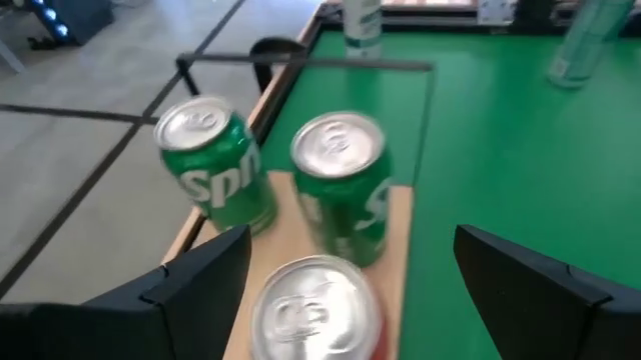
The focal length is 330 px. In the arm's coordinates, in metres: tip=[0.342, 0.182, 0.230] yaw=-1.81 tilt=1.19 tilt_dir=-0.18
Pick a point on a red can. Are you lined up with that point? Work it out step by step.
Red can: pixel (315, 312)
Where the gripper would land, going straight down: (362, 300)
Error right in the image ≈ -0.021 m
Error up in the image ≈ -0.004 m
Image right, in the arm's axes = (cos(yaw), sin(yaw)) = (cos(-1.81), sin(-1.81)) = (-0.237, -0.972)
Image up, in the arm's axes = (-sin(yaw), cos(yaw)) = (0.972, -0.237)
Move = error right × image right + error up × image up = -0.021 × (-0.237, -0.972) + (-0.004) × (0.972, -0.237) = (0.001, 0.021) m
New position = tip + move = (0.342, 0.182) + (0.001, 0.021) = (0.343, 0.203) m
Length of the move = √(0.001² + 0.021²) = 0.021 m
Lined up (within 0.02 m)? 0.021 ≥ 0.02, so no
